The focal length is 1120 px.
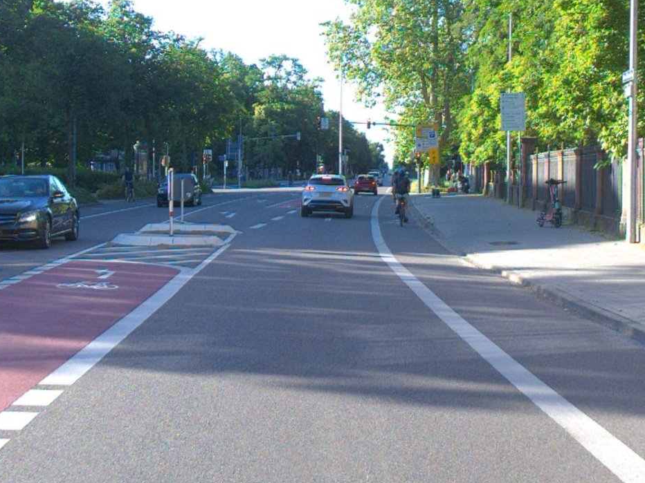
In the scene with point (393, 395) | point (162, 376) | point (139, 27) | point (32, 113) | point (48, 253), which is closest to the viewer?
point (393, 395)

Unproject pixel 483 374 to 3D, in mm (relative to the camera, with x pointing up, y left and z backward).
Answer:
(-950, -1206, -8498)

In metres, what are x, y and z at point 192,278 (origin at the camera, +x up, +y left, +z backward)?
(-0.49, 1.83, -15.78)

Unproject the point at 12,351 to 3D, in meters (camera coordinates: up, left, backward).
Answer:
(-0.86, 2.55, -9.18)

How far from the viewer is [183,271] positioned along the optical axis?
1674cm

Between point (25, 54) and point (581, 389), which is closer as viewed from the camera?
point (581, 389)

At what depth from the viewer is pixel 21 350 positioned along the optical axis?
9.17 metres

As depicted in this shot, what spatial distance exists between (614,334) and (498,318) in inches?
54.1

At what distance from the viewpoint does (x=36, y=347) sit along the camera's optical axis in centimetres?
950

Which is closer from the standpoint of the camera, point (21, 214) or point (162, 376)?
point (162, 376)

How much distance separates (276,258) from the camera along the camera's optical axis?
19.4m

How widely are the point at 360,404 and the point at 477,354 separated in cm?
229

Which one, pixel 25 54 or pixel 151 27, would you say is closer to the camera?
pixel 25 54

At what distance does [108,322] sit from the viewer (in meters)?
11.0

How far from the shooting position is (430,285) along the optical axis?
15345 mm

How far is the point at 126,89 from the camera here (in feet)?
176

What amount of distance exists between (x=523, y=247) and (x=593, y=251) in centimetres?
226

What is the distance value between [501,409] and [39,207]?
638 inches

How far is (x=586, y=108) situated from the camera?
84.3ft

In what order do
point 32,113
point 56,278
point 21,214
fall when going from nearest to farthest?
point 56,278 → point 21,214 → point 32,113

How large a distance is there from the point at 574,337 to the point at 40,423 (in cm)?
557

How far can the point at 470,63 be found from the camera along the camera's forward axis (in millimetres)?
76304

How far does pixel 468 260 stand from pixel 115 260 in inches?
248
